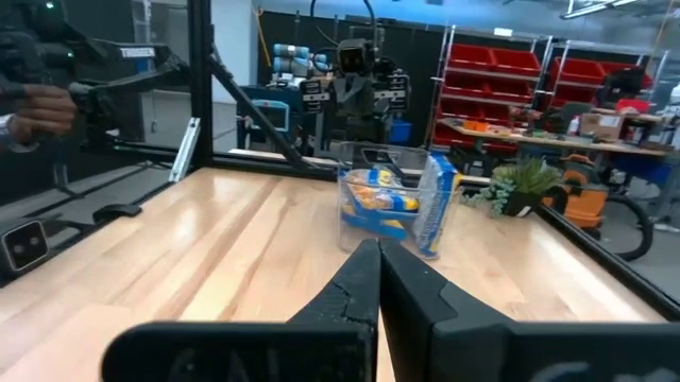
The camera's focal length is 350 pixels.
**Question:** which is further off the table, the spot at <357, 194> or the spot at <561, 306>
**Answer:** spot at <357, 194>

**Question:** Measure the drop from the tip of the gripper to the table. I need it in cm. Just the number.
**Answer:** 18.7

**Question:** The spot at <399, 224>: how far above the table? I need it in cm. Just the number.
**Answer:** 4.9

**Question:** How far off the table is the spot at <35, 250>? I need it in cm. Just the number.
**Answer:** 2.0

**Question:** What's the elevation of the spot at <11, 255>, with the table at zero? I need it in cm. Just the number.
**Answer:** 2.7

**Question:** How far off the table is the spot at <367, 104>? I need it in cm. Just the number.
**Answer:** 18.4

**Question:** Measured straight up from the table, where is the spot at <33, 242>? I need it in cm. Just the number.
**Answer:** 2.9

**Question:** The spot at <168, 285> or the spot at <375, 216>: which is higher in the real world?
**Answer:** spot at <375, 216>

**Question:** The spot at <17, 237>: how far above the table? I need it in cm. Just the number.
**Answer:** 4.3

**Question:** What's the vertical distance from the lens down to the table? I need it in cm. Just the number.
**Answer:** 24.1

